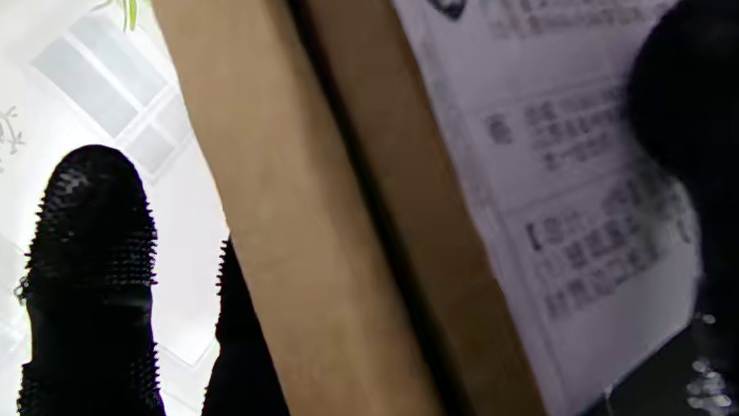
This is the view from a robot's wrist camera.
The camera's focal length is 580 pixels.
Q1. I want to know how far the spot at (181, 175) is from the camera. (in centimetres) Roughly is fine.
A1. 58 cm

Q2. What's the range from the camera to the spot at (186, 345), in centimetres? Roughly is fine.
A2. 58 cm

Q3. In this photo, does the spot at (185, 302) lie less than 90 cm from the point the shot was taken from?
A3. yes

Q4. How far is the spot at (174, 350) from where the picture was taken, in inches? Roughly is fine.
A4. 22 in

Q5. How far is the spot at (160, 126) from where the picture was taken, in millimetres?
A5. 567 mm

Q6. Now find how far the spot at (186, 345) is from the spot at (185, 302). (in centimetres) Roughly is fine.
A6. 4 cm

